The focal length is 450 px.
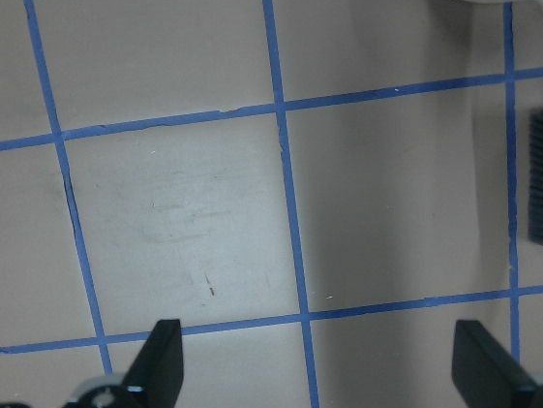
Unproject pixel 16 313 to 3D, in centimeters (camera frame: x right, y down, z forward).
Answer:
(-29.3, 12.6, 52.8)

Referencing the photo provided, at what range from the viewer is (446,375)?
1.712 feet

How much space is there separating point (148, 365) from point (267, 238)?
39.0 cm

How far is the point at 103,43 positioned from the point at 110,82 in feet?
0.130

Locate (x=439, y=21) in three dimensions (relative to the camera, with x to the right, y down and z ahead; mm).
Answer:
(171, -185, 458)

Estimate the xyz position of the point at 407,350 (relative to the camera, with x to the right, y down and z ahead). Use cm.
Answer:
(15.7, 17.0, 51.8)

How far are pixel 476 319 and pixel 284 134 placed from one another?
304 mm

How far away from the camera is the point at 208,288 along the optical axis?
1.689 feet

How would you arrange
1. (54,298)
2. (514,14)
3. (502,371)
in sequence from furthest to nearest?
1. (54,298)
2. (514,14)
3. (502,371)

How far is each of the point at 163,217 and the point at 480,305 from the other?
371 millimetres

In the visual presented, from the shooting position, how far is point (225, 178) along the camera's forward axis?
493 millimetres

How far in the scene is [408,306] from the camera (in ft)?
1.671

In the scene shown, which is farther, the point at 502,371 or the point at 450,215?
the point at 450,215

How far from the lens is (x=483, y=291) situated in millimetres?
503

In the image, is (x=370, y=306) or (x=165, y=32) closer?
(x=165, y=32)

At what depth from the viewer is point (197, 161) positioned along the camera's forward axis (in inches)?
19.32

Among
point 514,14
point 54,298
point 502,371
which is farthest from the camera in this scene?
point 54,298

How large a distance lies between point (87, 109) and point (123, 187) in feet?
0.290

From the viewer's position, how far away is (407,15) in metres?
0.458

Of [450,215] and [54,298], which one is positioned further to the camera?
[54,298]

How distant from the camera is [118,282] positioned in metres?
0.517

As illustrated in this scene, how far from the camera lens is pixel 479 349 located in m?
0.121

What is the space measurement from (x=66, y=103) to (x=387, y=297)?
0.407 metres
